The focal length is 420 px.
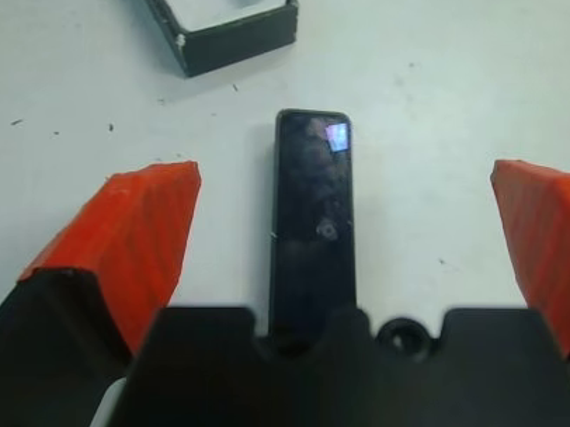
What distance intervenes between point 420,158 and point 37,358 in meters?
0.141

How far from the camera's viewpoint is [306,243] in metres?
0.139

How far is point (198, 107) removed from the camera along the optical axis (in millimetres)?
168

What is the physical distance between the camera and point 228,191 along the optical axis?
0.158 meters

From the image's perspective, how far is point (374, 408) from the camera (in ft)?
0.157

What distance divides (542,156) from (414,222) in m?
0.068

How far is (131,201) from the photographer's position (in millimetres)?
92

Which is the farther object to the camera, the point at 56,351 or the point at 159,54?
the point at 159,54

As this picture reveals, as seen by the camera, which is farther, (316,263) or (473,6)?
(473,6)

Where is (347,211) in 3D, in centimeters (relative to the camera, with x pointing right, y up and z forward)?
(2.1, 0.1, 14.2)

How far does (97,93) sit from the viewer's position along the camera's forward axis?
16.8 centimetres

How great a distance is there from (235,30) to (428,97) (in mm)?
83

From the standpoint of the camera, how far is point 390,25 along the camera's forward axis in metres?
0.185

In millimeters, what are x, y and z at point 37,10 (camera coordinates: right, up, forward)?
(-97, 80, 178)

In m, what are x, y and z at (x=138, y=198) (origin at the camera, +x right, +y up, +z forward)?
(-0.030, 0.003, 0.092)

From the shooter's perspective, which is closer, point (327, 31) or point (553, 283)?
point (553, 283)

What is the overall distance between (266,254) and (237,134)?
4.9 cm

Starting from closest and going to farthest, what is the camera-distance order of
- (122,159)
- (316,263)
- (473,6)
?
(316,263) < (122,159) < (473,6)

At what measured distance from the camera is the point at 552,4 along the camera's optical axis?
0.634 ft

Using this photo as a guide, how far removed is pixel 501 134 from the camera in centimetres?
17.0

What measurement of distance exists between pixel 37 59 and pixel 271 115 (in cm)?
9.0

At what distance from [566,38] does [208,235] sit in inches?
7.53

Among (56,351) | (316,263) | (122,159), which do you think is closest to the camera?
(56,351)
